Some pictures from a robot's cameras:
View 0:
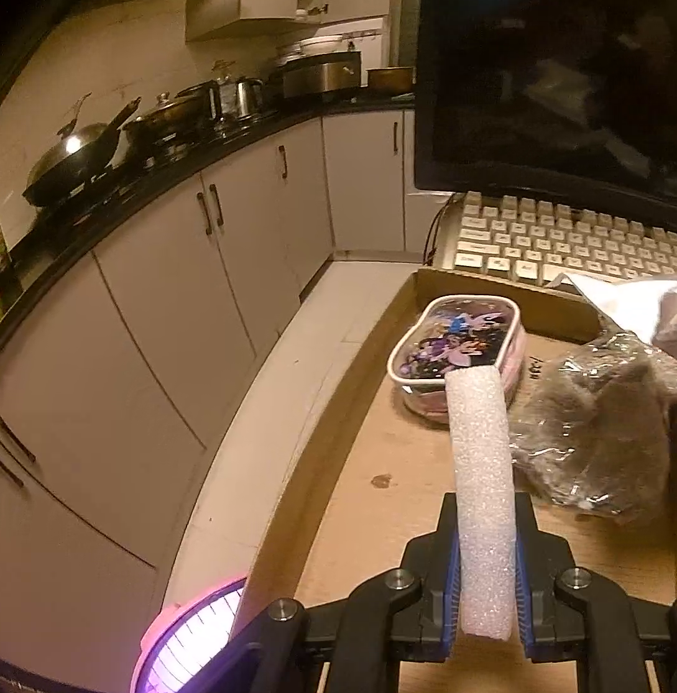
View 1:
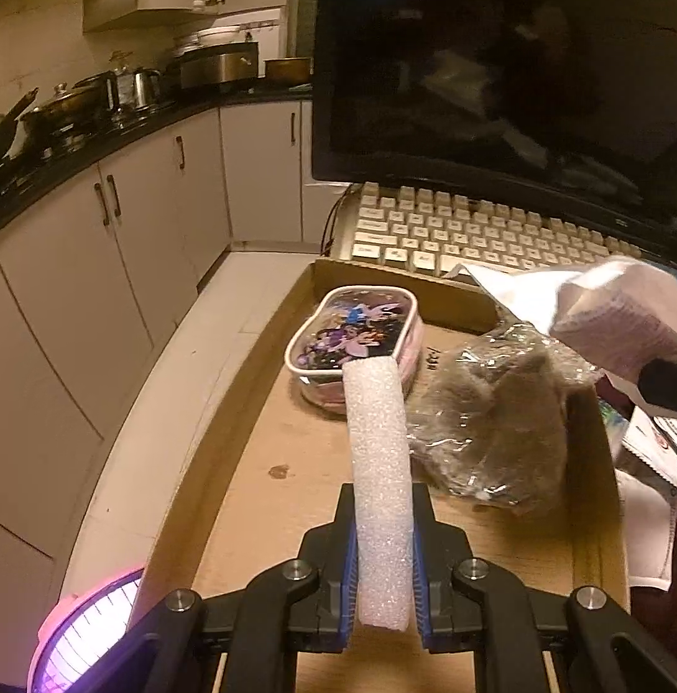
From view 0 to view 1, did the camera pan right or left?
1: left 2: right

2

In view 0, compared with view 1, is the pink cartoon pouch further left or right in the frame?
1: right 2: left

1

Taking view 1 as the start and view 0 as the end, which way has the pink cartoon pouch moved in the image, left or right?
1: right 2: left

1

